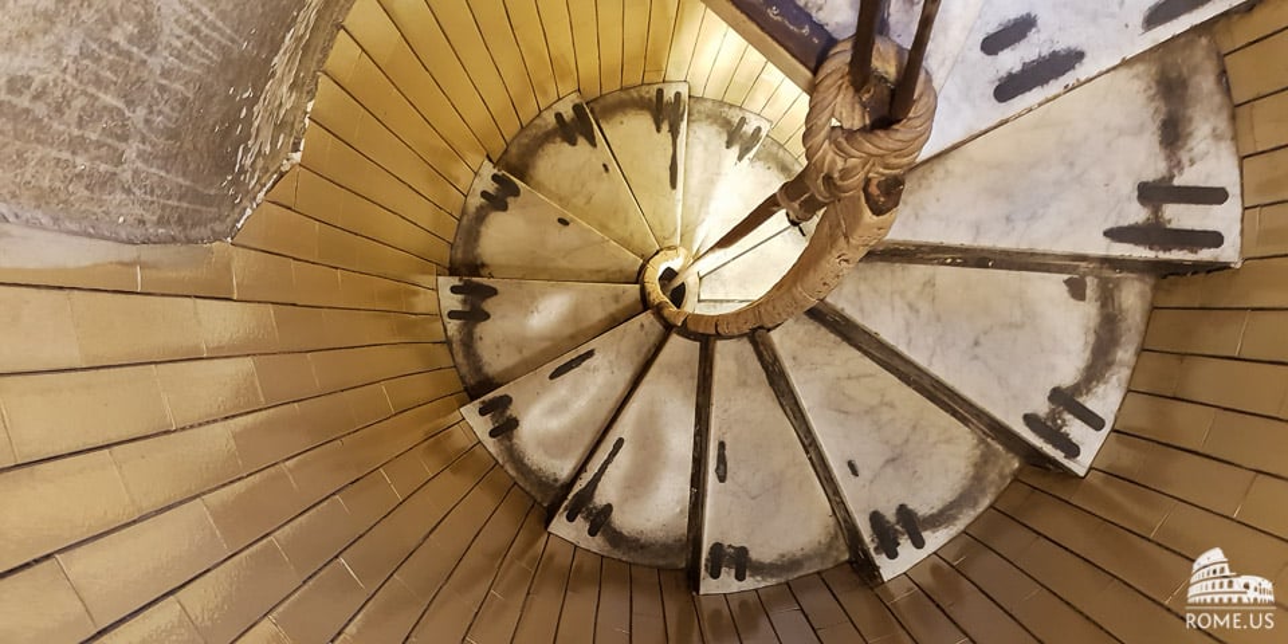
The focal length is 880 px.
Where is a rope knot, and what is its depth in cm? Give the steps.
Location: (855, 132)
Opposite edges: (800, 222), (902, 50)
Size in pixels = sqrt((902 - 800)^2 + (222 - 50)^2) = 200 px
Physical size ≈ 21.8 cm
Distance = focal length * physical size / size in pixels = 880 * 21.8 / 200 = 95.9 cm
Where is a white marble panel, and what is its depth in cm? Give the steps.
Location: (1092, 169)
Opposite edges: (896, 220), (1232, 132)
Size in pixels = sqrt((1232 - 896)^2 + (220 - 132)^2) = 347 px
Physical size ≈ 52.3 cm
Distance = focal length * physical size / size in pixels = 880 * 52.3 / 347 = 132.6 cm
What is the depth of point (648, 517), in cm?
165.7
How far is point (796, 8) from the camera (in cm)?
97.8
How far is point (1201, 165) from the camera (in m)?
1.265
